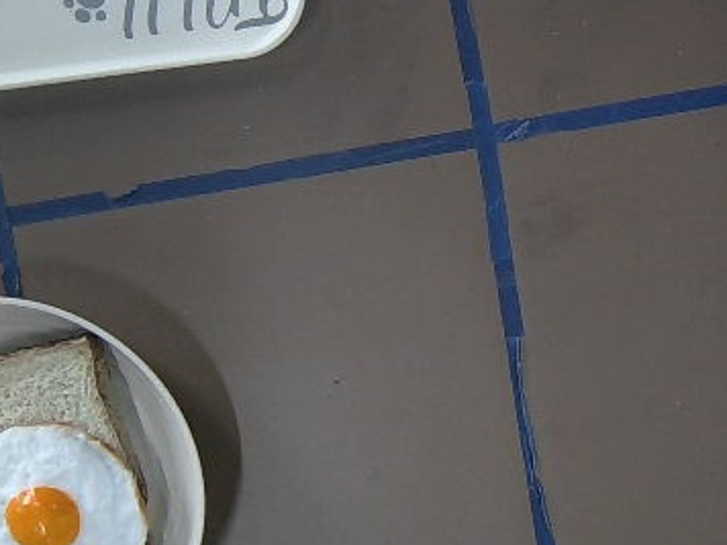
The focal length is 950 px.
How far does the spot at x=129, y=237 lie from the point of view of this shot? Approximately 19.2 in
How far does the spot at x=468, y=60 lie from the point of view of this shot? Approximately 18.3 in
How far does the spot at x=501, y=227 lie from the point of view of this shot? Approximately 18.5 in
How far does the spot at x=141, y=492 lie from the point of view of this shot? Approximately 18.8 in
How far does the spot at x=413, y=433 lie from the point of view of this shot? Approximately 18.9 in
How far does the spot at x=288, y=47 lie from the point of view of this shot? Approximately 18.6 in
